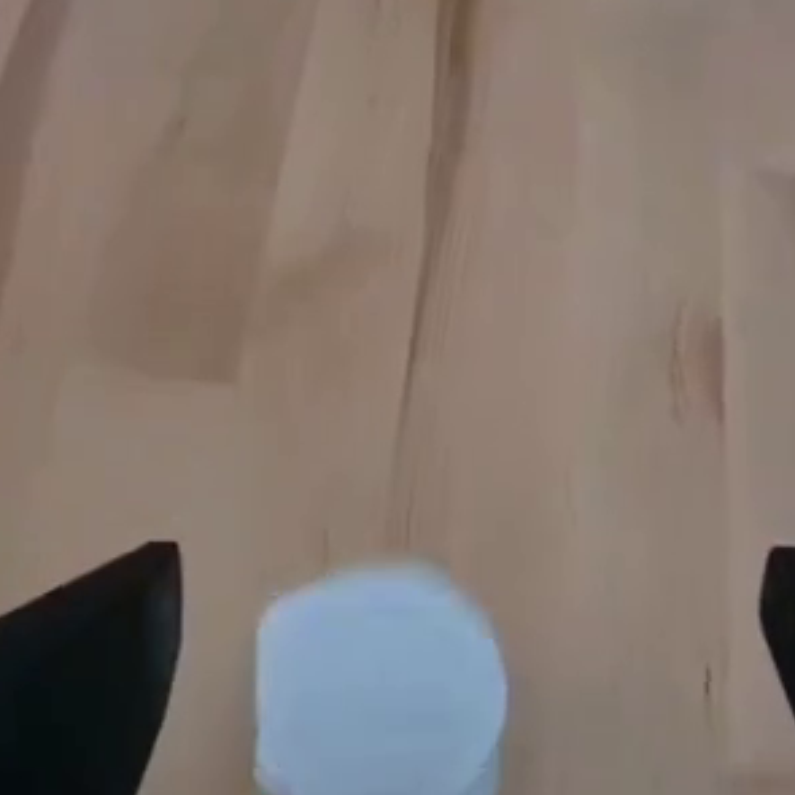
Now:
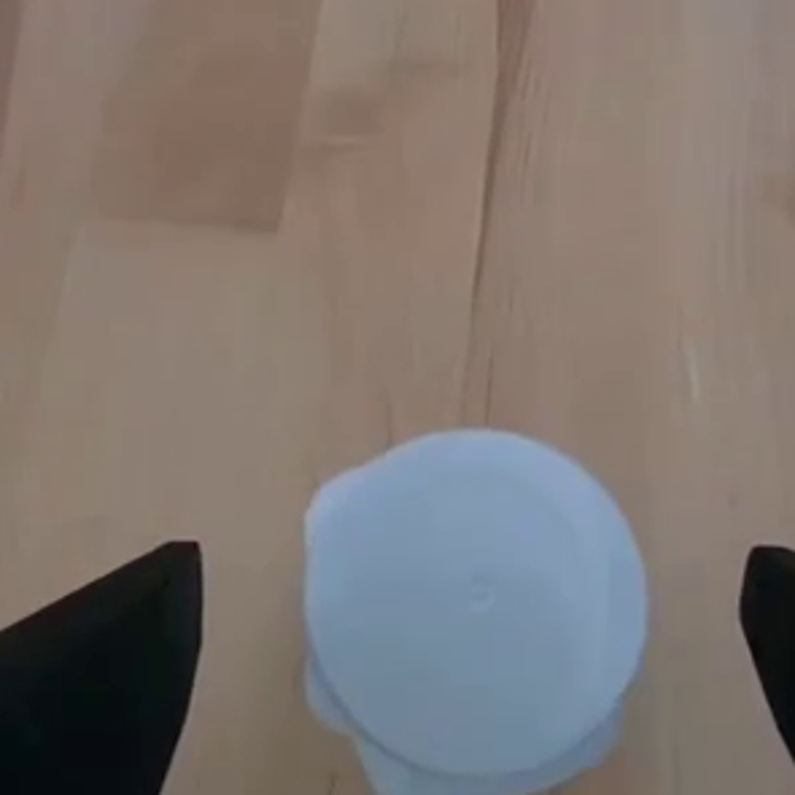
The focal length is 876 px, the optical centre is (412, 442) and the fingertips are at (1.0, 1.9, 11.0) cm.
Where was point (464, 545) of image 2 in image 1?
[378, 661]
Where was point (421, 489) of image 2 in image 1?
[345, 618]
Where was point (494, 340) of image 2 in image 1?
[414, 476]
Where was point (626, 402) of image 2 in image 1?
[523, 529]
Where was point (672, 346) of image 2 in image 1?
[562, 480]
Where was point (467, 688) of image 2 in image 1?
[377, 762]
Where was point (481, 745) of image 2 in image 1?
out of view
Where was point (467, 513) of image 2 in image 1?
[381, 637]
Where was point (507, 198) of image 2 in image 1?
[429, 354]
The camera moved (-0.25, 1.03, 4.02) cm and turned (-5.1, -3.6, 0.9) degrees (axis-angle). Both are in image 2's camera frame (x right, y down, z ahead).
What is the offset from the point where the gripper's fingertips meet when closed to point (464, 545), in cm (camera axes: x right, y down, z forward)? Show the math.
In image 1: (378, 661)
Lens distortion: small
Corrected for the turn = (378, 661) rotated by (5.1, 3.6, -0.9) degrees = (436, 580)
Shift in y = 580 - 545 = 35 px
Pixels from centre = 580 - 442 = 138 px
Depth = (focal length * move down - pixels from centre * move ahead) / shift = (876 * 1.03 - 138 * 4.02) / 35 = (902.28 - 554.76) / 35 = 347.52 / 35 = 9.9 cm
Right of the camera = (x - centre x) * depth / focal length = (464 - 412) * 9.9 / 876 = 0.6 cm
Down from the camera = (y - centre y) * depth / focal length = (545 - 442) * 9.9 / 876 = 1.2 cm
Offset = (right, down, depth) - fingertips = (0.6, 1.2, 9.9) - (1.0, 1.9, 11.0) = (-0.4, -0.7, -1.1) cm
Between the fingers? maybe
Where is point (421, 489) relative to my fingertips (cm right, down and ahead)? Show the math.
In image 1: (345, 618)
Lens distortion: small
Corrected for the turn = (345, 618) rotated by (5.1, 3.6, -0.9) degrees = (403, 538)
Shift in y = 538 - 489 = 49 px
Pixels from centre = 538 - 442 = 96 px
Depth = (focal length * move down - pixels from centre * move ahead) / shift = (876 * 1.03 - 96 * 4.02) / 49 = (902.28 - 385.92) / 49 = 516.36 / 49 = 10.5 cm
Right of the camera = (x - centre x) * depth / focal length = (421 - 412) * 10.5 / 876 = 0.1 cm
Down from the camera = (y - centre y) * depth / focal length = (489 - 442) * 10.5 / 876 = 0.6 cm
Offset = (right, down, depth) - fingertips = (0.1, 0.6, 10.5) - (1.0, 1.9, 11.0) = (-0.9, -1.3, -0.5) cm
Between the fingers? maybe
